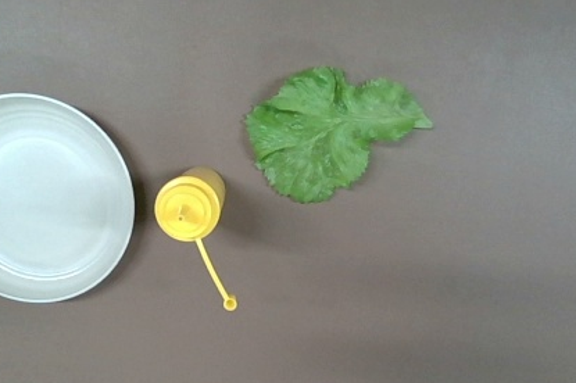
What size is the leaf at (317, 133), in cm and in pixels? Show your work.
True size ≈ 14.2 cm
Endpoints: (265, 172), (389, 81)
Size in pixels = sqrt((389 - 265)^2 + (172 - 81)^2) = 154 px
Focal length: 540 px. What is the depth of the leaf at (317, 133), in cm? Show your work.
Distance from the camera = focal length * true size / size in pixels = 540 * 14.2 / 154 = 49.8 cm
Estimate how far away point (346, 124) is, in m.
0.50
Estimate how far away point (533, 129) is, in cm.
51.1
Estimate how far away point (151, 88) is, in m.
0.50
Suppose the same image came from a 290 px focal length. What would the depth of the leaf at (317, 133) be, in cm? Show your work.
Distance from the camera = focal length * true size / size in pixels = 290 * 14.2 / 154 = 26.7 cm
